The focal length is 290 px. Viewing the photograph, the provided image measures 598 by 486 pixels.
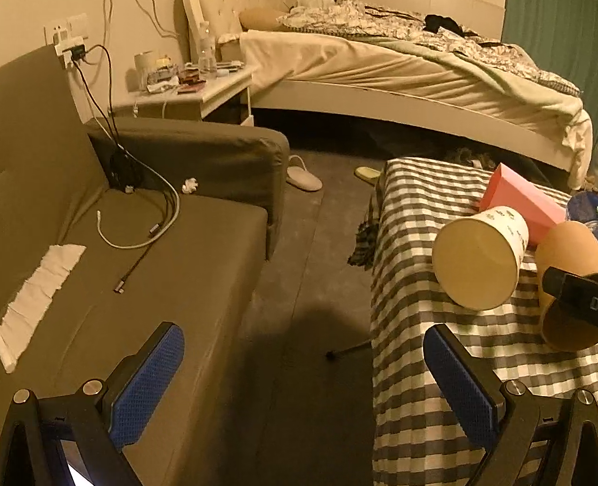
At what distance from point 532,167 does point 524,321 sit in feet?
6.121

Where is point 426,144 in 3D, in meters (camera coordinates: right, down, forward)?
(0.696, -0.539, 1.437)

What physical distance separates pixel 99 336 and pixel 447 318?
47.7 cm

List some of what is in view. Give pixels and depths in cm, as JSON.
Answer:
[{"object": "grey sofa", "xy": [100, 249], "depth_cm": 50.3}, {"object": "white cup", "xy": [480, 258], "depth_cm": 17.2}, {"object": "bed", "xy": [409, 68], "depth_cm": 99.7}]

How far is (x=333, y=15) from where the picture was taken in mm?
1081

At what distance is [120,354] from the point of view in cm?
36.2

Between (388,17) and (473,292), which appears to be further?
(388,17)

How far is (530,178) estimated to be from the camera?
1286 mm

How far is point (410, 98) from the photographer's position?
1.064 m

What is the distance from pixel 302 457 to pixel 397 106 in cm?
127.5

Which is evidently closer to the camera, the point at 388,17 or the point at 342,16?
the point at 342,16

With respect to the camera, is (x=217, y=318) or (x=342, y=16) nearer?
(x=217, y=318)

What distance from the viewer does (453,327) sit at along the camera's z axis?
184mm

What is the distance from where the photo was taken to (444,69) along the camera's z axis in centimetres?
95.8

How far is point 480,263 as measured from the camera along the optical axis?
17.3cm

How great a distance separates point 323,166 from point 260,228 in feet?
2.640

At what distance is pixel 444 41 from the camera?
3.292 ft

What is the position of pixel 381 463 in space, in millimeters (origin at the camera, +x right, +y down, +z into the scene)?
(55, 147, 149)
